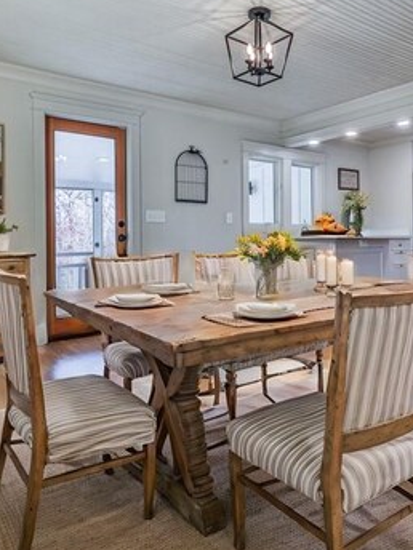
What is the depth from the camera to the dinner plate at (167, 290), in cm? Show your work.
Edge pixels: (144, 290), (192, 288)
Physical span across the line of sight ≈ 24.7 cm
Span in pixels = √((192 - 144)² + (290 - 288)²) = 48 px
Focal length ≈ 480 px
Depth = focal length · physical span / span in pixels = 480 · 24.7 / 48 = 247.0 cm
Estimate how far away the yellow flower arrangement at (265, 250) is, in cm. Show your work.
Edge pixels: (237, 254), (299, 245)
Physical span across the line of sight ≈ 27.8 cm
Span in pixels = √((299 - 237)² + (254 - 245)²) = 63 px
Depth = focal length · physical span / span in pixels = 480 · 27.8 / 63 = 211.8 cm
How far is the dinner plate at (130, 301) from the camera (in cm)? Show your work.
Edge pixels: (103, 302), (164, 300)
Physical span across the line of sight ≈ 25.5 cm
Span in pixels = √((164 - 103)² + (302 - 300)²) = 61 px
Depth = focal length · physical span / span in pixels = 480 · 25.5 / 61 = 200.7 cm
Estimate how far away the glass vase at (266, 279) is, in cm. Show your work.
Edge pixels: (266, 262), (266, 300)
Physical span across the line of sight ≈ 17.5 cm
Span in pixels = 300 - 262 = 38 px
Depth = focal length · physical span / span in pixels = 480 · 17.5 / 38 = 221.1 cm
